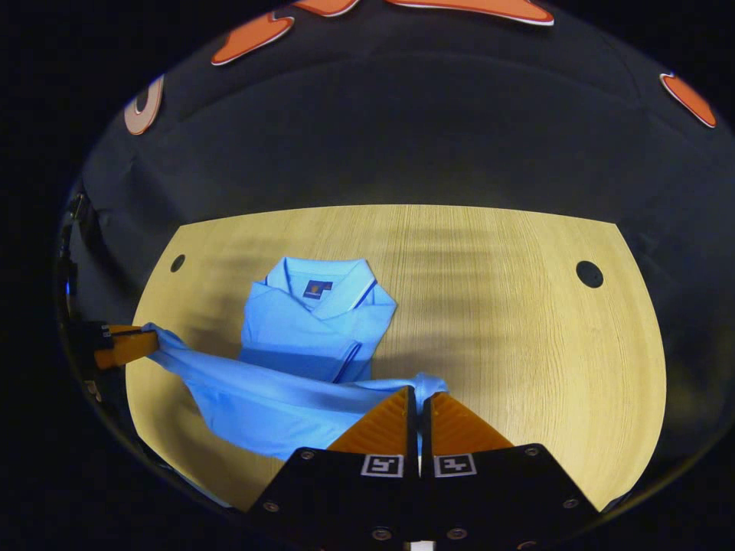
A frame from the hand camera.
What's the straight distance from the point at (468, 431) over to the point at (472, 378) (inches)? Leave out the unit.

7.0

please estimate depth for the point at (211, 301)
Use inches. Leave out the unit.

15.0

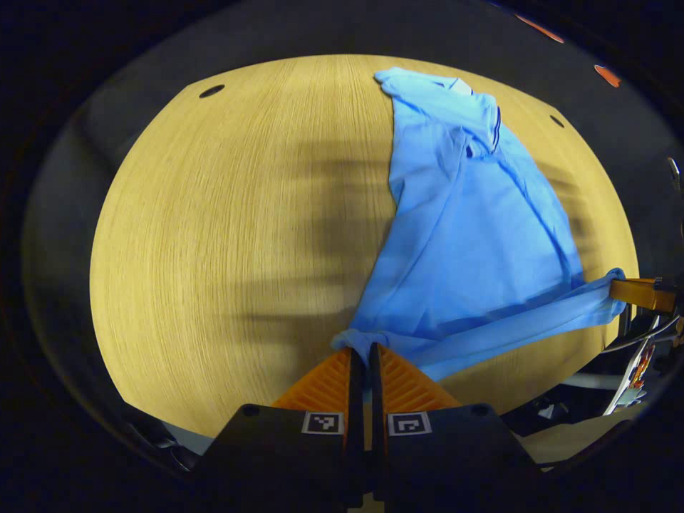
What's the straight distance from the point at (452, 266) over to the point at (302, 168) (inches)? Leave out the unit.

7.5

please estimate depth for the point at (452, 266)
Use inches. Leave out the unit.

7.7

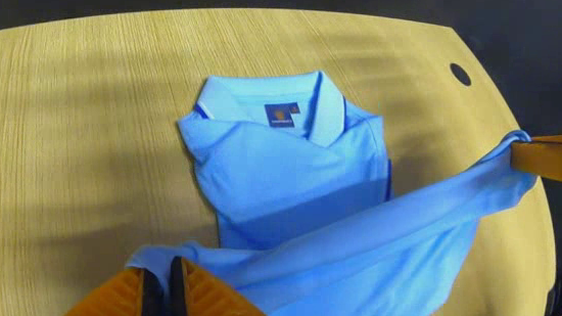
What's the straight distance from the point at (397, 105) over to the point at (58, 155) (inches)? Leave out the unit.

16.9

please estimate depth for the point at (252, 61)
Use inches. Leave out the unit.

15.1

